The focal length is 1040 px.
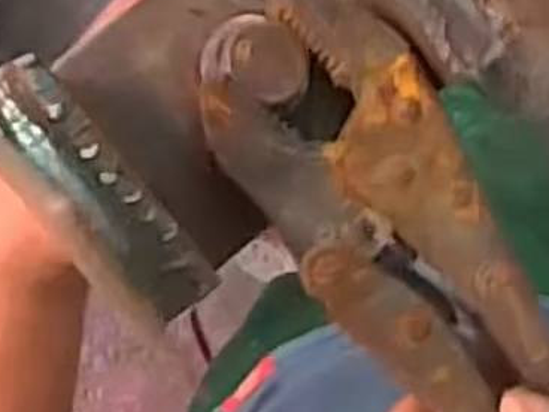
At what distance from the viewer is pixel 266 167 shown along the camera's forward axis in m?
0.290

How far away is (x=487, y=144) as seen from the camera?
0.911 meters

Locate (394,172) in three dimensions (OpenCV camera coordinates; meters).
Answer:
(0.035, -0.009, 0.294)

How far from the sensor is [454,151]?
0.297m

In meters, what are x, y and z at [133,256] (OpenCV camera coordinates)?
(-0.035, 0.013, 0.269)

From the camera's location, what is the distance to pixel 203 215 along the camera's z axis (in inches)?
12.22

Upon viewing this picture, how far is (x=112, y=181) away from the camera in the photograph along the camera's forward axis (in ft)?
0.879

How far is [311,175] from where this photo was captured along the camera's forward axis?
292mm

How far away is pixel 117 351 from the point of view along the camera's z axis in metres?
1.484

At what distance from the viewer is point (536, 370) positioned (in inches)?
11.55

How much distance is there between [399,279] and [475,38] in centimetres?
7.4

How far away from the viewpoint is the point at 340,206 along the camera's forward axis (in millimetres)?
293

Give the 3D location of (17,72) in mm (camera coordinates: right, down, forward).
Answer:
(-62, -33, 264)
